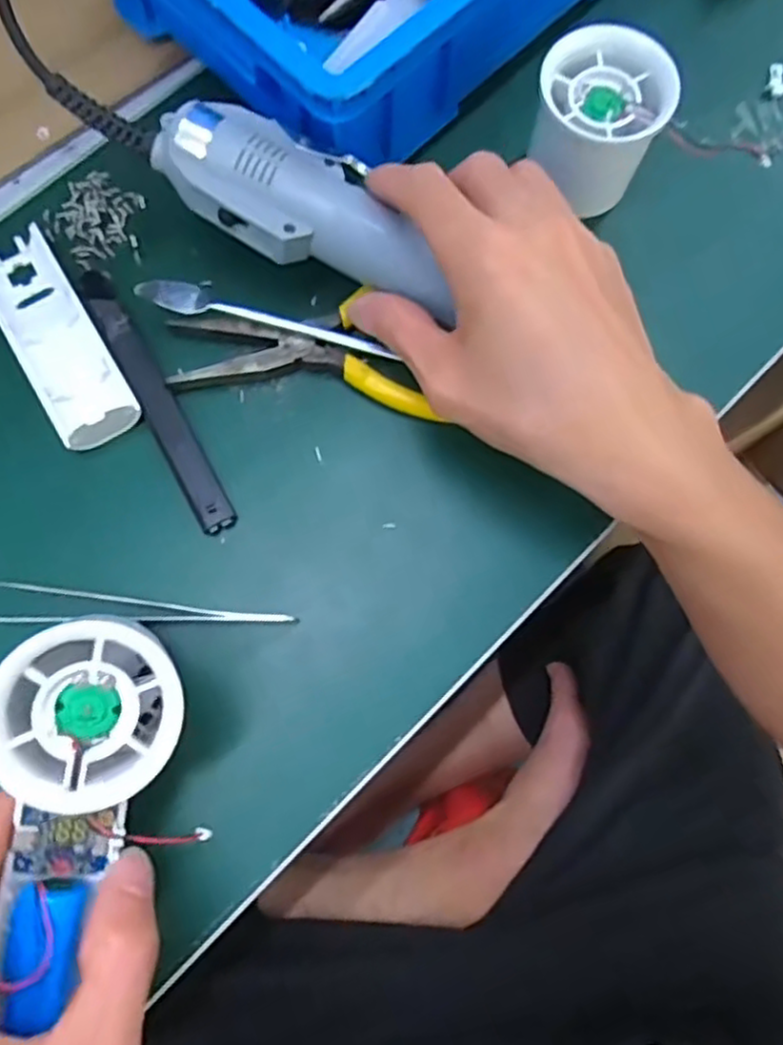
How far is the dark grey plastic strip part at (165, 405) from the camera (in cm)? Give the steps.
Endpoints: (89, 270), (223, 530)
Physical size: about 12.6 cm
Size in the image = sqrt((223 - 89)^2 + (530 - 270)^2) = 292 px
Focal length: about 700 px
Distance from the camera = focal length * physical size / size in the image = 700 * 12.6 / 292 = 30.2 cm
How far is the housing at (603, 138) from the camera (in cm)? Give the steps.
Endpoints: (656, 40), (560, 191)
Physical size: about 8.0 cm
Size in the image = sqrt((656 - 560)^2 + (191 - 40)^2) = 179 px
Distance from the camera = focal length * physical size / size in the image = 700 * 8.0 / 179 = 31.3 cm
